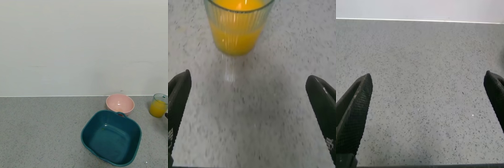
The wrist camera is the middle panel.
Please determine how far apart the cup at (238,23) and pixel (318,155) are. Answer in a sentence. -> In the real scene, the cup at (238,23) and pixel (318,155) are separated by 205 mm, point to point.
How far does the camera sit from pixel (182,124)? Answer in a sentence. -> Relative to the camera, pixel (182,124) sits at a depth of 211 mm.
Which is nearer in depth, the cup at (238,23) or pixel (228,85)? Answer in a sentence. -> Comparing how far the cup at (238,23) and pixel (228,85) are from the camera, the nearer is the cup at (238,23).
